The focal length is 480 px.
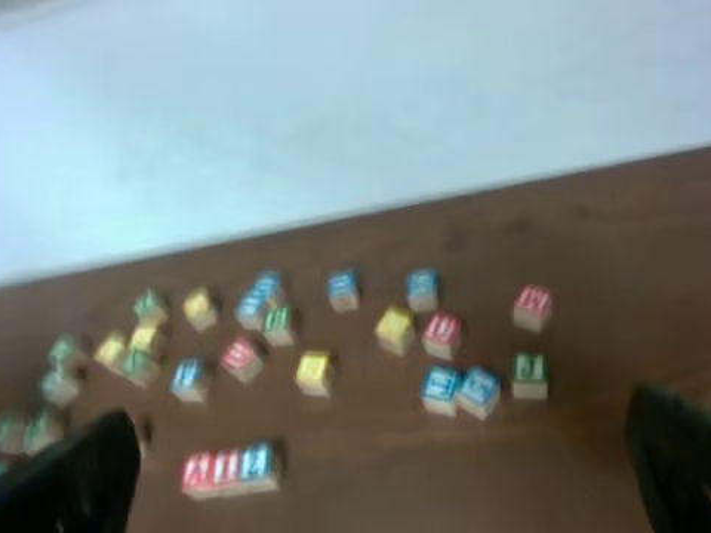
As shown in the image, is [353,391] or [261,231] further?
[261,231]

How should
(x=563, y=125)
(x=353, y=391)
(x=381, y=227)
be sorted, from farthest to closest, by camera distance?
(x=381, y=227), (x=563, y=125), (x=353, y=391)

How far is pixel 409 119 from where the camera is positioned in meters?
0.590

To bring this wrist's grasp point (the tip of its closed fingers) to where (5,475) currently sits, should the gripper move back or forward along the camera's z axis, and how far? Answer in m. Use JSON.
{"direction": "back", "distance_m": 0.026}

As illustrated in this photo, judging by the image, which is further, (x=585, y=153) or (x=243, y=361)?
(x=585, y=153)

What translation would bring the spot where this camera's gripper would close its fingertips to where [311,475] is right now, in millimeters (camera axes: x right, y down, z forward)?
(-44, 168, 371)

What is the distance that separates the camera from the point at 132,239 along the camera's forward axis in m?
0.741

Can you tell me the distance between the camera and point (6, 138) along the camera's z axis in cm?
61.8

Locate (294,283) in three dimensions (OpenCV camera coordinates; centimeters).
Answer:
(-8.1, 2.3, 64.2)

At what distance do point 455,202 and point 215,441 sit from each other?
42.7cm

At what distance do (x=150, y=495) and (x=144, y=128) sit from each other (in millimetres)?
425

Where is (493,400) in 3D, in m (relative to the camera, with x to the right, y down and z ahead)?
(0.131, 0.126, 0.449)

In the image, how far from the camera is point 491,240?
0.602 m

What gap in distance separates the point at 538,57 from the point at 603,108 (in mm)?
115

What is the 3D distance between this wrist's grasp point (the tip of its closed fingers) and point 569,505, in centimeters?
37.8

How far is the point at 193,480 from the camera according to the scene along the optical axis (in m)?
0.462

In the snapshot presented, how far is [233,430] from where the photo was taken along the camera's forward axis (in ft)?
1.715

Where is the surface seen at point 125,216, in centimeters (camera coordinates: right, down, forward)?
(-33.7, -7.3, 70.9)

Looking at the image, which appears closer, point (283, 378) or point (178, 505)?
point (178, 505)

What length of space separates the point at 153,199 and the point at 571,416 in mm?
591

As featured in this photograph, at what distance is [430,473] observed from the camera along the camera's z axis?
0.438 meters

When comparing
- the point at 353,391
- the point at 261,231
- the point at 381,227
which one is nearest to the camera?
the point at 353,391

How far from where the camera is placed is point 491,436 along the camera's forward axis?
44.3 cm

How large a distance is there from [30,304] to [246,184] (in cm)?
41.8

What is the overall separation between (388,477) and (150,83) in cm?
50.4

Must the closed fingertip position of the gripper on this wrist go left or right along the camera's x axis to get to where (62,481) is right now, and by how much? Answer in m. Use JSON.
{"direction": "left", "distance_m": 0.046}

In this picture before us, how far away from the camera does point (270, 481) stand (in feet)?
1.496
